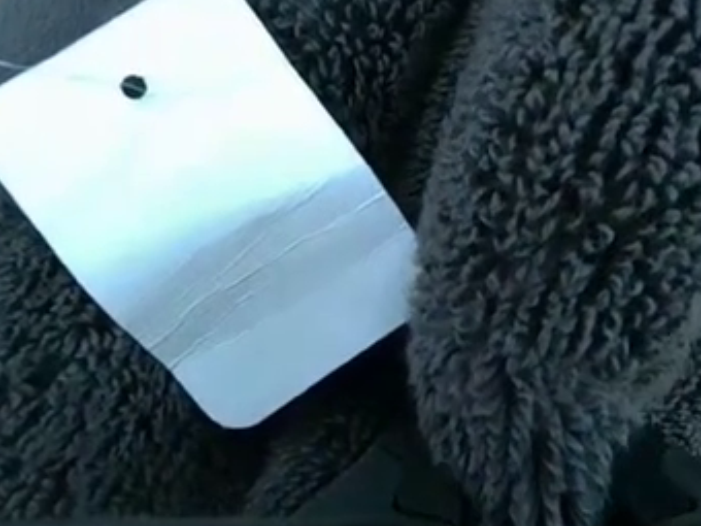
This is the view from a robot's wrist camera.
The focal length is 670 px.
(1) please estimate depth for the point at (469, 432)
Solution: 2.9 inches
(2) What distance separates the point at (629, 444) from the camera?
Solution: 2.8 inches
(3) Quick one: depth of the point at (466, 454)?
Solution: 2.8 inches
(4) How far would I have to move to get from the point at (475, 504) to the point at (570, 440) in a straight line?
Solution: 0.5 inches
